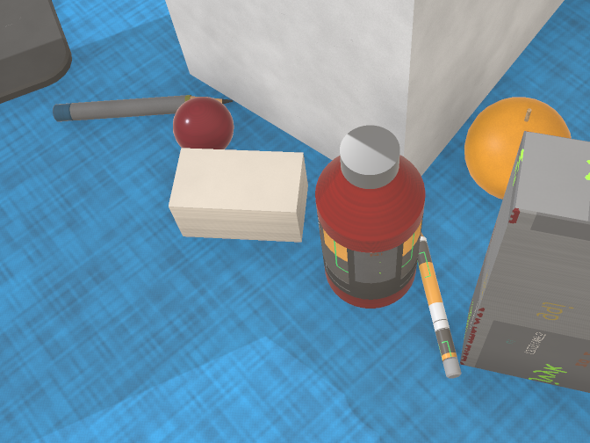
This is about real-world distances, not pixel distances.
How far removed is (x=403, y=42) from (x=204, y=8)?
0.546ft

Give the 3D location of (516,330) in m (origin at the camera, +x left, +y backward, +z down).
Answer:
(-0.114, -0.364, 0.056)

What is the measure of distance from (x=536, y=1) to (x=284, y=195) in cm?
23.1

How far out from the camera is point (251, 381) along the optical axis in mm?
439

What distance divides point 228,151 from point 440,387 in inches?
7.96

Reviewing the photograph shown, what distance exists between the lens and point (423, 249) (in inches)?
18.17

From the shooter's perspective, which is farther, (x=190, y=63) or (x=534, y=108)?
(x=190, y=63)

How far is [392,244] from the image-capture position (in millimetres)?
382

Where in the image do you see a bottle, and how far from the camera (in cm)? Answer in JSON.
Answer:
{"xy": [370, 219], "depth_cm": 36.8}

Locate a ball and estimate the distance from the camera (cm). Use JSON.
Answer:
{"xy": [203, 124], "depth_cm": 49.0}

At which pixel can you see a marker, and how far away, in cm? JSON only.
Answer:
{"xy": [121, 108], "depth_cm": 53.9}

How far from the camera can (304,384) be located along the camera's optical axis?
1.427 feet

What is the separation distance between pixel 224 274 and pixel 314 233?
0.067 metres

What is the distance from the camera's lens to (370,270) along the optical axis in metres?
0.405

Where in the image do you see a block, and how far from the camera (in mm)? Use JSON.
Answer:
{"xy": [240, 194], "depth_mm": 458}

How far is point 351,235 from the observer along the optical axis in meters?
0.375

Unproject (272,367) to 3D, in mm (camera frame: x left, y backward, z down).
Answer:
(14, -442, 90)

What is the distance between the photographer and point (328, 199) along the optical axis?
1.239 ft

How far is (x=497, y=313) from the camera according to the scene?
35.2 cm
